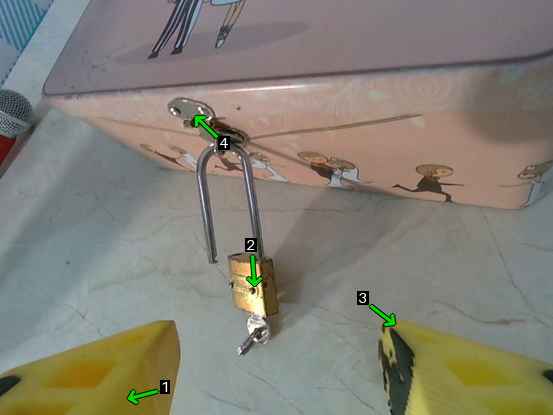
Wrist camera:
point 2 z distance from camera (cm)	15.4
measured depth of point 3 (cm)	8.7
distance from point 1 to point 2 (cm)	9.1
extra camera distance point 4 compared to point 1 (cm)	7.4
